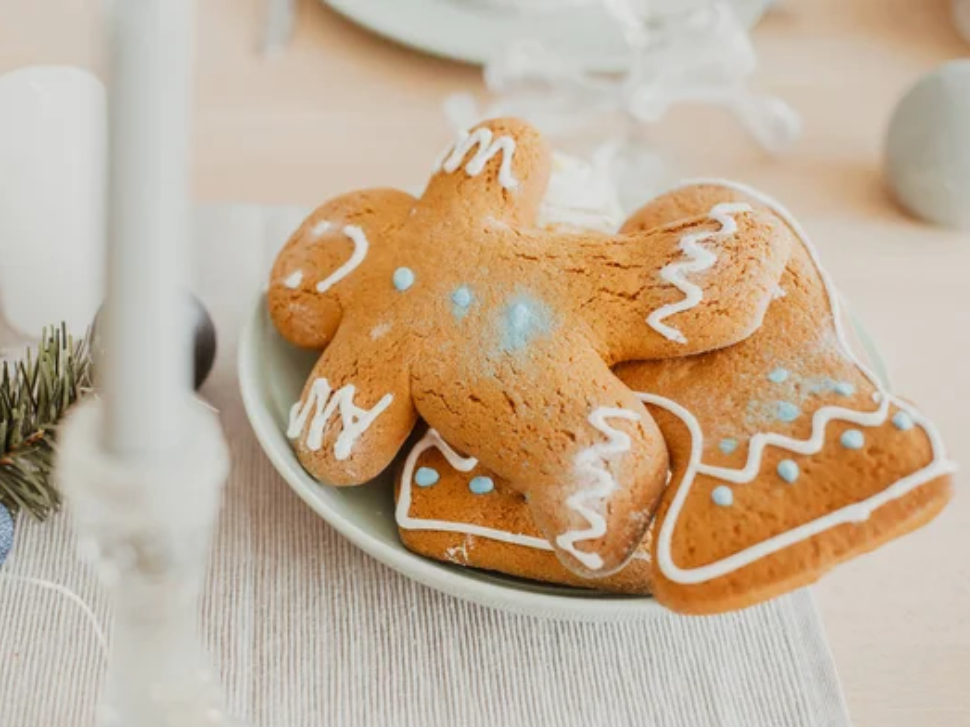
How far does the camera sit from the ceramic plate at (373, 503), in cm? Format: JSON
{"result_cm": 60.7}
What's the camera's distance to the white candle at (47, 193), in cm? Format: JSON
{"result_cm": 65.0}
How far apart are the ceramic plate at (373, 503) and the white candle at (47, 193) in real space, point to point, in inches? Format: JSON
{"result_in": 6.5}
